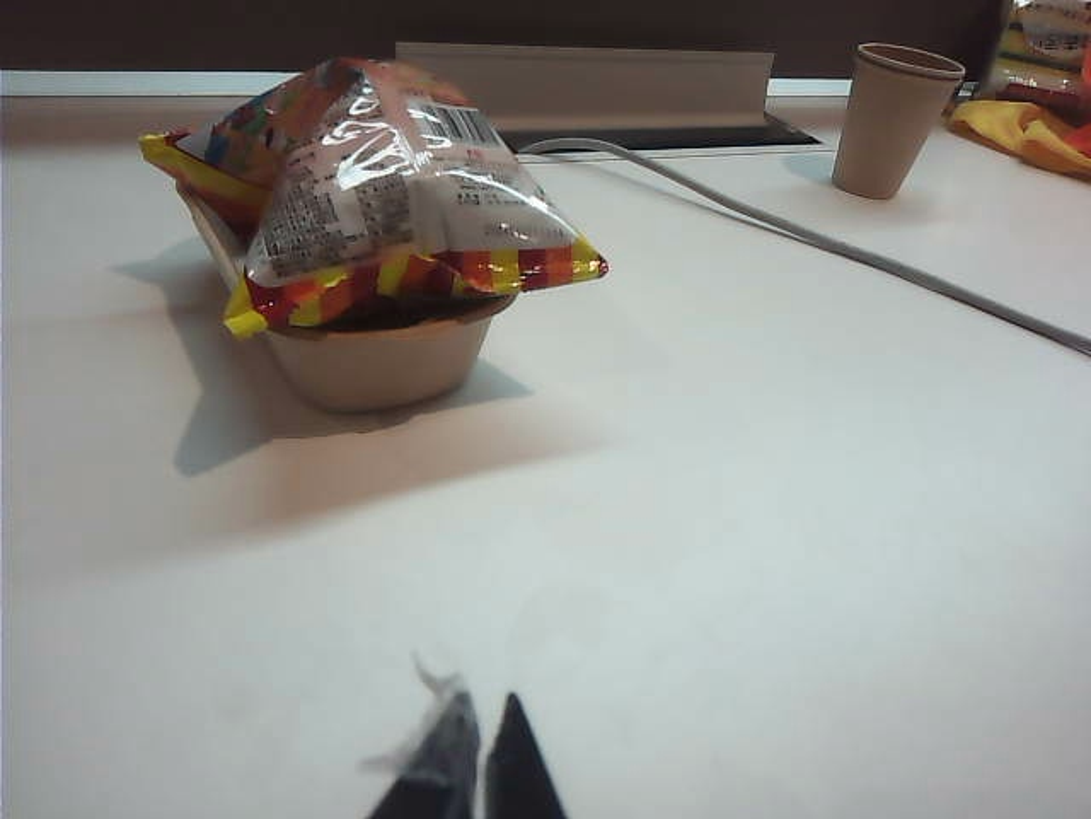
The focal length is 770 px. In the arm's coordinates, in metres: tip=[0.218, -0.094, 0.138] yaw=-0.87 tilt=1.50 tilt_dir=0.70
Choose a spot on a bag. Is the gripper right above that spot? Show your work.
Bag: at (379, 190)
Spot straight below the gripper: below the image
Offset right in the image ~ -0.058 m
Offset up in the image ~ 0.211 m
Image right, in the arm's axes = (cos(yaw), sin(yaw)) = (cos(-0.87), sin(-0.87)) = (0.645, -0.764)
Image up, in the arm's axes = (-sin(yaw), cos(yaw)) = (0.764, 0.645)
Move = offset right * image right + offset up * image up = -0.058 * (0.645, -0.764) + 0.211 * (0.764, 0.645) = (0.124, 0.180) m
Goal = tip + move = (0.218, -0.094) + (0.124, 0.180) = (0.342, 0.086) m
Length of the move = sqrt(0.124**2 + 0.180**2) = 0.219 m
Lined up (within 0.02 m)? 0.219 >= 0.02, so no
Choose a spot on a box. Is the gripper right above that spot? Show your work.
Box: at (379, 357)
Spot straight below the gripper: below the image
Offset right in the image ~ -0.059 m
Offset up in the image ~ 0.200 m
Image right, in the arm's axes = (cos(yaw), sin(yaw)) = (cos(-0.87), sin(-0.87)) = (0.645, -0.764)
Image up, in the arm's axes = (-sin(yaw), cos(yaw)) = (0.764, 0.645)
Move = offset right * image right + offset up * image up = -0.059 * (0.645, -0.764) + 0.200 * (0.764, 0.645) = (0.115, 0.174) m
Goal = tip + move = (0.218, -0.094) + (0.115, 0.174) = (0.333, 0.080) m
Length of the move = sqrt(0.115**2 + 0.174**2) = 0.209 m
Lined up (within 0.02 m)? 0.209 >= 0.02, so no
